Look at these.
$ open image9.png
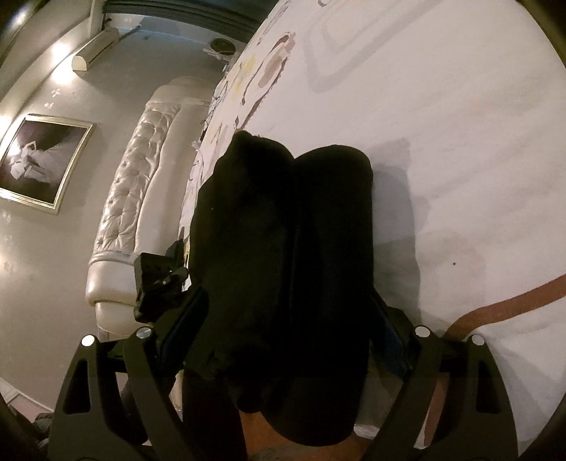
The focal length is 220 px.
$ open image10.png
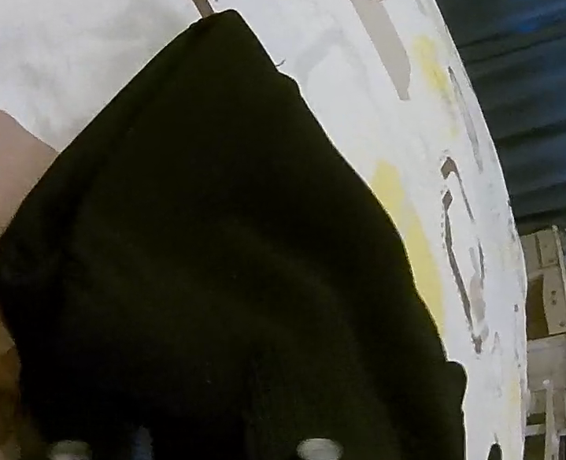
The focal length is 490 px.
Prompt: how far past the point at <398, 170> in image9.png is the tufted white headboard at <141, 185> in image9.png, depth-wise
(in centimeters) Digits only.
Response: 105.2

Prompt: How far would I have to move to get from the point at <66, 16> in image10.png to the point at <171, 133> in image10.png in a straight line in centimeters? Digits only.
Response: 5.1

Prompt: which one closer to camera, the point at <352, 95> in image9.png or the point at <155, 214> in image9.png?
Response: point at <352, 95> in image9.png

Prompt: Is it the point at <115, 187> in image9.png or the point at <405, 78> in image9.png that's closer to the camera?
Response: point at <405, 78> in image9.png

